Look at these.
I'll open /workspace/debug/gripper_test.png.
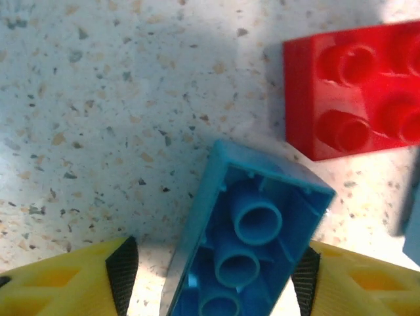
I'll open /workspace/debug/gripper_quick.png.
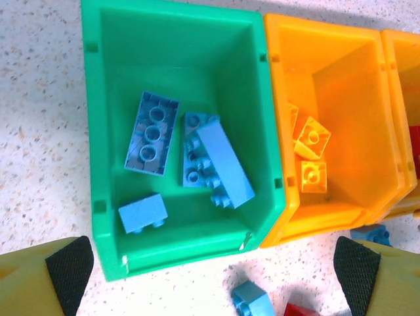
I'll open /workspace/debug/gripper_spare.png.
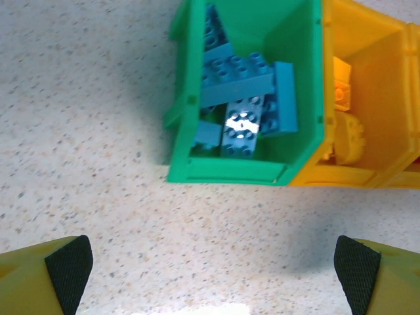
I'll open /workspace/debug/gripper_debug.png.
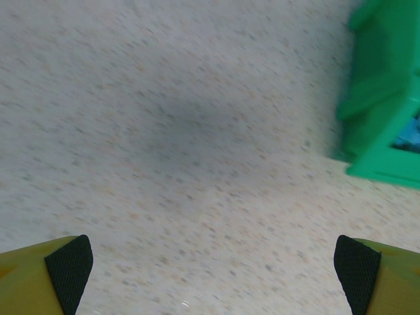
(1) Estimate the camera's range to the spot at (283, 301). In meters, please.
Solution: 0.191 metres
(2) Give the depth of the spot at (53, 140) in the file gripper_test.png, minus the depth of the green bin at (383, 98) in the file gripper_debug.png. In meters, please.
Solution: -0.088 metres
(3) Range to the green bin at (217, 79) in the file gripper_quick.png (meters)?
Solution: 0.243 metres
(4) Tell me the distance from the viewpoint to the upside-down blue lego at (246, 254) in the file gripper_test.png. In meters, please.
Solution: 0.074 metres
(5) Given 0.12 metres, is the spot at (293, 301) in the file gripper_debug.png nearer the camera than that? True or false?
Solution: False
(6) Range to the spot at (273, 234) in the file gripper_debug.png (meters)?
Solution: 0.199 metres
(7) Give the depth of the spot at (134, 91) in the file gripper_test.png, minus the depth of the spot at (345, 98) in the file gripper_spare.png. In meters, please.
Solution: -0.229 metres
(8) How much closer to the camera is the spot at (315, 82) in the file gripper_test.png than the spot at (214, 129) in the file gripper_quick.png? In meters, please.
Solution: 0.124 metres
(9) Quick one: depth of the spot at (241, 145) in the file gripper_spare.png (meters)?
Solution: 0.238 metres
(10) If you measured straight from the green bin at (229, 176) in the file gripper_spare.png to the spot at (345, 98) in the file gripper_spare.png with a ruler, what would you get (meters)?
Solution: 0.185 metres
